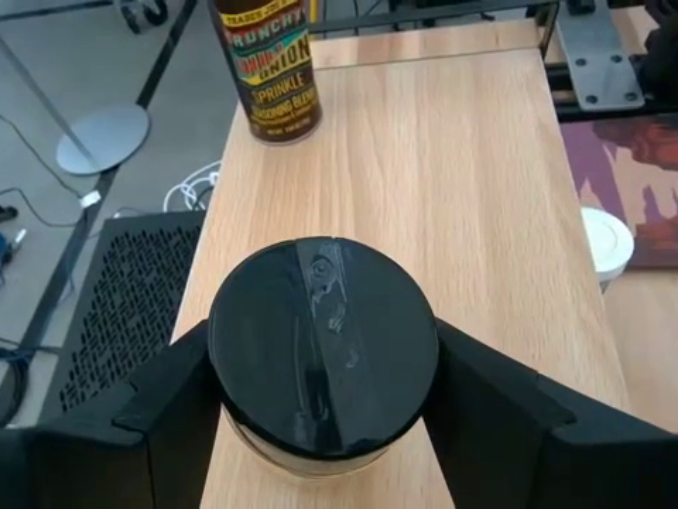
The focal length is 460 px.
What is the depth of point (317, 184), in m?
0.263
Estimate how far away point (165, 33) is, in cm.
222.0
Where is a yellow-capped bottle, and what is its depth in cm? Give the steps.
Pixel: (270, 71)
Edge pixels: (232, 73), (311, 62)
Span in the image = √((311 - 232)² + (73 - 62)²) = 80 px
Physical span ≈ 4.5 cm
Distance from the camera = focal length × physical span / span in the image = 460 × 4.5 / 80 = 25.9 cm
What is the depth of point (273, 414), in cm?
8.0
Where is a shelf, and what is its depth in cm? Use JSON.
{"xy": [462, 184], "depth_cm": 24.1}
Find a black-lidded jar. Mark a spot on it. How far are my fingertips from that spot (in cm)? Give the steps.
Where the fingertips would meet: at (323, 339), depth ≈ 11.0 cm
Black-lidded jar: at (322, 352), depth ≈ 8.6 cm
Forward = object depth - fingertip depth = 8.6 - 11.0 = -2.4 cm
Right of the fingertips ≈ -0.2 cm
Down from the fingertips ≈ -0.2 cm
Distance = √(forward² + right² + down²) = √((-2.4)² + (-0.2)² + (-0.2)²) = 2.4 cm
